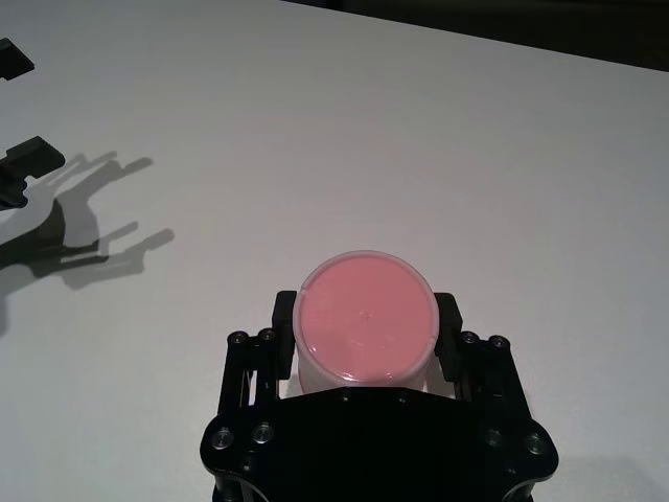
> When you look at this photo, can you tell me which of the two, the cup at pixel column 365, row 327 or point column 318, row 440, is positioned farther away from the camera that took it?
The cup at pixel column 365, row 327
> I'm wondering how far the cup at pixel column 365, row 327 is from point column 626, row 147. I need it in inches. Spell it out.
Ten inches
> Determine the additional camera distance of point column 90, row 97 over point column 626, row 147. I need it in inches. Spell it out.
Four inches
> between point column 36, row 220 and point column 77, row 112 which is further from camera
Point column 77, row 112
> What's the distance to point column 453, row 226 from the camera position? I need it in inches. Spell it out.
Eleven inches
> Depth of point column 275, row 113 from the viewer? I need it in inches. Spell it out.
Thirteen inches
